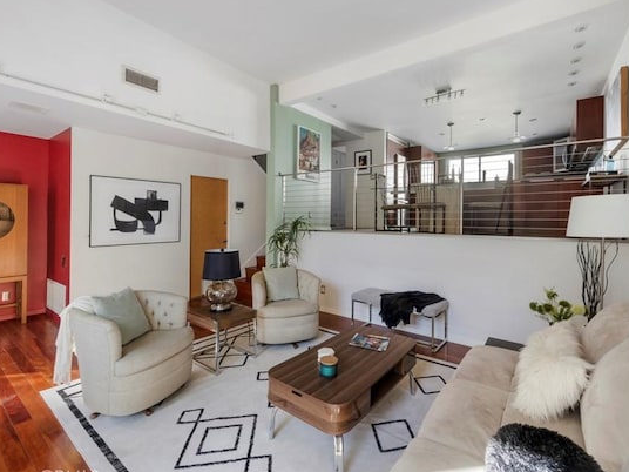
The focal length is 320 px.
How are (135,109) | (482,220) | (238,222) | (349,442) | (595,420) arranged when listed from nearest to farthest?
1. (595,420)
2. (349,442)
3. (135,109)
4. (482,220)
5. (238,222)

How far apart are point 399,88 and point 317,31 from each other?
171 cm

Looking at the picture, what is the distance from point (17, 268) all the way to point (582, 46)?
7438 mm

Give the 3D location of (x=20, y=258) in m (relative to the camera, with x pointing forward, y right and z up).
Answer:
(4.33, -3.88, -0.31)

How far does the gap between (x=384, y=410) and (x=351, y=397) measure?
741mm

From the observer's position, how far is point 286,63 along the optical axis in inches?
178

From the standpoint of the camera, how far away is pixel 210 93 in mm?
4432

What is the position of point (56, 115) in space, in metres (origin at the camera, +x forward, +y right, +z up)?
(3.67, -2.89, 1.35)

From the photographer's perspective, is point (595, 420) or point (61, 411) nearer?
point (595, 420)

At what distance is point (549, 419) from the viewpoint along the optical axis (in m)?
1.39

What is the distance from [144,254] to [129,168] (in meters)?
1.23

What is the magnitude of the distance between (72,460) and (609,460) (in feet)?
8.57

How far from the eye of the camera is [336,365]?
84.5 inches

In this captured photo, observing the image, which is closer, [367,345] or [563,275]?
[367,345]

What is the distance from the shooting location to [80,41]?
324 centimetres

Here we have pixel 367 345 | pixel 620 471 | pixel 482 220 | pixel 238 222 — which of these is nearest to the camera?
pixel 620 471

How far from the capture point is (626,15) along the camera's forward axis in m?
2.88

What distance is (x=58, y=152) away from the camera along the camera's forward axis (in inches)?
176

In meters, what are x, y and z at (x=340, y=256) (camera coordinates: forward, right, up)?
(4.68, 0.39, -0.30)

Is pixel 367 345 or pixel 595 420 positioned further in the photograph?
pixel 367 345

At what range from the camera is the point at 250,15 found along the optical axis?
137 inches

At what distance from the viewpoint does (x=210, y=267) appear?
3082 millimetres

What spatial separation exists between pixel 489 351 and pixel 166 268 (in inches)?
177
